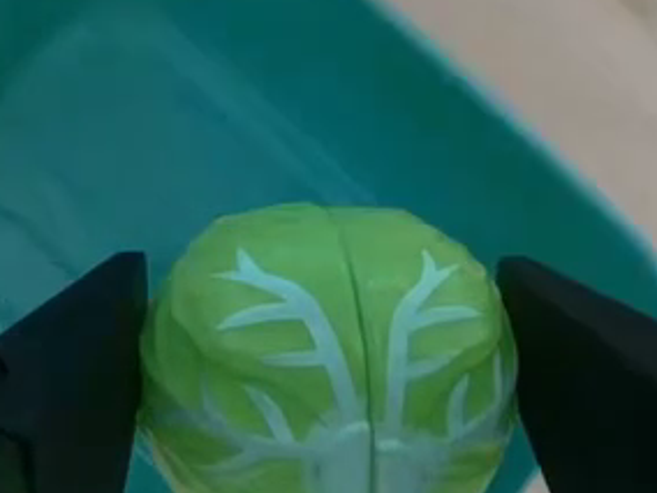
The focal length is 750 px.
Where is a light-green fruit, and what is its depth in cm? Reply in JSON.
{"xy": [327, 348], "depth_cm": 8.7}
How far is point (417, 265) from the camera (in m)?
0.095
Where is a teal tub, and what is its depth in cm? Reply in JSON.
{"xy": [163, 79], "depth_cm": 18.1}
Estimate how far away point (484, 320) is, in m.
0.095
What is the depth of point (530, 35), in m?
0.201
